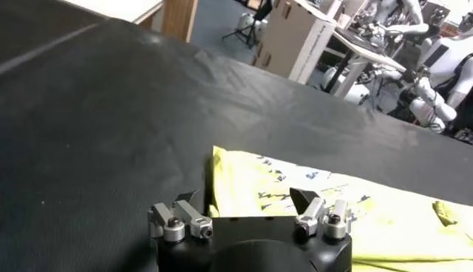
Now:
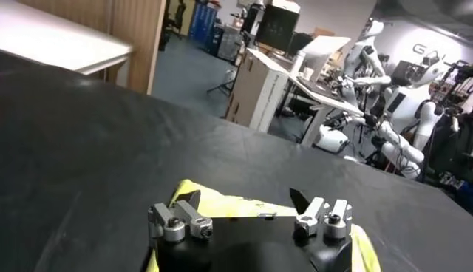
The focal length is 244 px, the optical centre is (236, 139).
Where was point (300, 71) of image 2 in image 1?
[334, 18]
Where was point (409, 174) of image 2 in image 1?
[435, 131]
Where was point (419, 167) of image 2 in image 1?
[445, 124]
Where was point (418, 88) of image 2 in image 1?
[464, 39]
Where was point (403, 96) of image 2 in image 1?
[446, 49]
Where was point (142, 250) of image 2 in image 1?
hidden
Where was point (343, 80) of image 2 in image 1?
[374, 28]
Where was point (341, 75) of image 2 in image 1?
[372, 21]
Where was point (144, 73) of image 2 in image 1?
[183, 21]
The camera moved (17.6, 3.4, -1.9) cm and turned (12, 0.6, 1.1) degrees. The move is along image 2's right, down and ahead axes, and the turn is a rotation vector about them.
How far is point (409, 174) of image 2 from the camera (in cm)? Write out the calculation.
In image 1: (435, 131)
Lens distortion: small
With the camera's turn undone = (435, 131) rotated by (-12, -0.6, -1.1) degrees = (434, 179)
Parallax in x = 434 - 409 = 25 px
Pixels from centre = 434 - 236 = 198 px
Depth = (focal length * move right - pixels from centre * move ahead) / parallax = (244 * 17.6 - 198 * (-1.9)) / 25 = (4294.4 - (-376.2)) / 25 = 4670.6 / 25 = 186.8 cm
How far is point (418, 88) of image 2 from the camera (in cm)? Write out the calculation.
In image 1: (464, 39)
Lens distortion: small
With the camera's turn undone = (464, 39) rotated by (-12, -0.6, -1.1) degrees = (444, 91)
Parallax in x = 444 - 418 = 26 px
Pixels from centre = 444 - 236 = 208 px
Depth = (focal length * move right - pixels from centre * move ahead) / parallax = (244 * 17.6 - 208 * (-1.9)) / 26 = (4294.4 - (-395.2)) / 26 = 4689.6 / 26 = 180.4 cm
